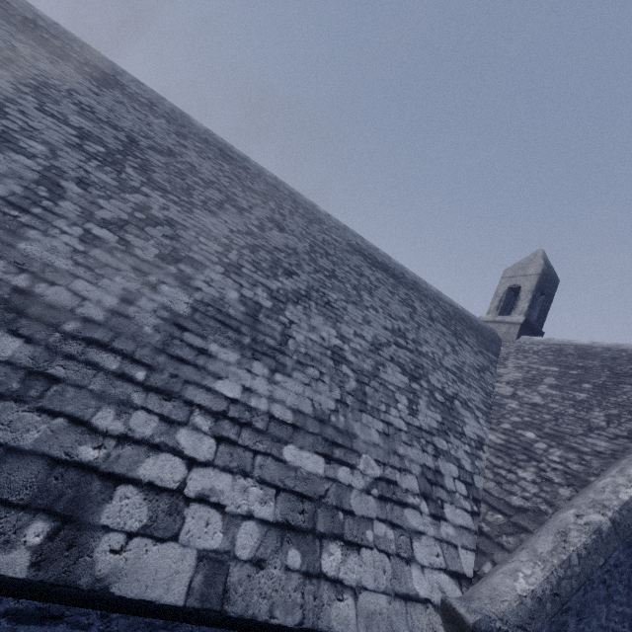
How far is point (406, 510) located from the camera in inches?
153

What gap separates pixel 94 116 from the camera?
5754mm

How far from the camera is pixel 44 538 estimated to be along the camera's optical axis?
1.99 meters

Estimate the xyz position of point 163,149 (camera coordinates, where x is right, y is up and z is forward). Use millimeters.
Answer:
(-3116, 3398, 6453)

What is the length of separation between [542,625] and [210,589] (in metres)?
3.40

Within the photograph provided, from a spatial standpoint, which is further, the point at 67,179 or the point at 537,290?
the point at 537,290

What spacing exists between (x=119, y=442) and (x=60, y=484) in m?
0.44

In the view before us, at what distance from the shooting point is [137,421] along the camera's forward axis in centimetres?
276

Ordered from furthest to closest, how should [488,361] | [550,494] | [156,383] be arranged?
[488,361] → [550,494] → [156,383]

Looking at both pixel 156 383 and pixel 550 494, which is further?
pixel 550 494

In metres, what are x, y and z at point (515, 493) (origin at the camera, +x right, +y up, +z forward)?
(3.07, -2.72, 4.85)

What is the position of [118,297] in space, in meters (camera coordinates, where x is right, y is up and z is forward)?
(-2.16, 0.20, 3.44)

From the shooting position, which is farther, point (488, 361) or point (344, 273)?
point (488, 361)

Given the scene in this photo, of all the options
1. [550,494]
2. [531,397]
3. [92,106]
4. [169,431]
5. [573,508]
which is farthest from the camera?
[531,397]

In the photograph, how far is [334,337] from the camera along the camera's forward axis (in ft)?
17.7

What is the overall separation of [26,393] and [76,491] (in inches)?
33.8

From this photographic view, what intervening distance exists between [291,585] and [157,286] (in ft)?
11.0

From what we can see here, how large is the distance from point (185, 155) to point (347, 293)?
463 centimetres

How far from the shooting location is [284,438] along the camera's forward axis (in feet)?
11.6

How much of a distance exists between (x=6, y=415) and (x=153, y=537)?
1384 mm

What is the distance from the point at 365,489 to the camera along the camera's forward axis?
12.2 ft

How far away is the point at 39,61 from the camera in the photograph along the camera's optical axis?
19.7 ft

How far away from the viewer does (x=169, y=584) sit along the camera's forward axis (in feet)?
7.18
